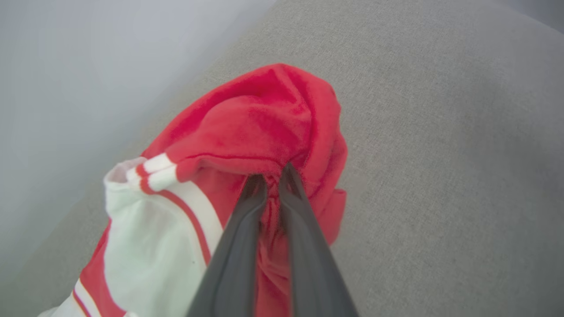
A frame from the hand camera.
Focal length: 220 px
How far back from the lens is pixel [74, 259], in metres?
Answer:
0.207 metres
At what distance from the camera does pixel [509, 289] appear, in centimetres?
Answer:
18.9 centimetres
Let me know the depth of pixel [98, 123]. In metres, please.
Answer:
0.381 metres
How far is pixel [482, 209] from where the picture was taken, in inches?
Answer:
8.4 inches
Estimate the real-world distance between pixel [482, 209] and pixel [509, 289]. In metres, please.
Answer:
0.077 metres
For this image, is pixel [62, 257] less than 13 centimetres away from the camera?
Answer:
no
